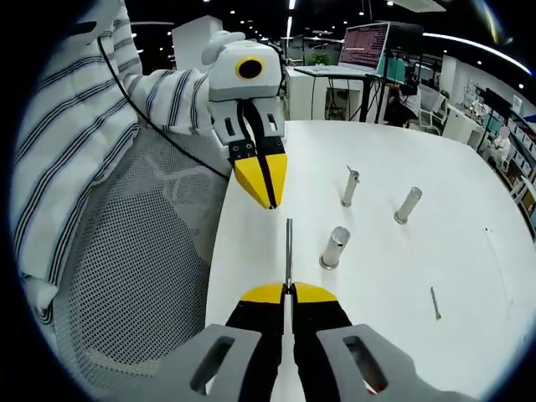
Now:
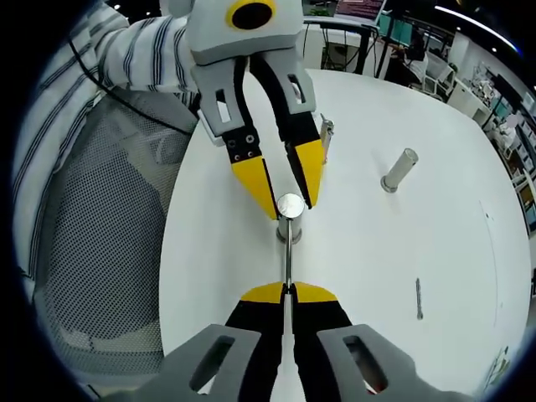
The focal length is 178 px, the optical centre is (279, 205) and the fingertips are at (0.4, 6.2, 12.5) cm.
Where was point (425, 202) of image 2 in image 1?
[431, 227]
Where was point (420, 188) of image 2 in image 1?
[426, 217]
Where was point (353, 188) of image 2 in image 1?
[373, 224]
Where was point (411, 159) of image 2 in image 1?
[417, 195]
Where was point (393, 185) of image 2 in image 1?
[404, 218]
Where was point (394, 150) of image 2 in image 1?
[402, 189]
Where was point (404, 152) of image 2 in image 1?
[411, 190]
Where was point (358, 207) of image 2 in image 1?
[378, 238]
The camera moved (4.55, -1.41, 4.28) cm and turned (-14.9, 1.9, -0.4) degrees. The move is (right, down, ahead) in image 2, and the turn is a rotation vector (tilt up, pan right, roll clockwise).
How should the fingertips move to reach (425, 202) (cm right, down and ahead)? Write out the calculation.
Same point in image 1: (431, 227)
Lens distortion: too large to triangulate
Estimated depth ≈ 19.4 cm
Right of the camera ≈ 21.2 cm
Down from the camera ≈ -0.4 cm
Offset = (right, down, depth) − fingertips = (21.2, -0.4, 19.4) − (0.4, 6.2, 12.5) = (20.8, -6.6, 6.9) cm
Between the fingers? no
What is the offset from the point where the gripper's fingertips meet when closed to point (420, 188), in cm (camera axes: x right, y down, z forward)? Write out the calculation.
Same point in image 1: (426, 217)
Lens distortion: too large to triangulate
Estimated depth ≈ 20.5 cm
Right of the camera ≈ 21.2 cm
Down from the camera ≈ -2.6 cm
Offset = (right, down, depth) − fingertips = (21.2, -2.6, 20.5) − (0.4, 6.2, 12.5) = (20.8, -8.8, 8.0) cm
Between the fingers? no
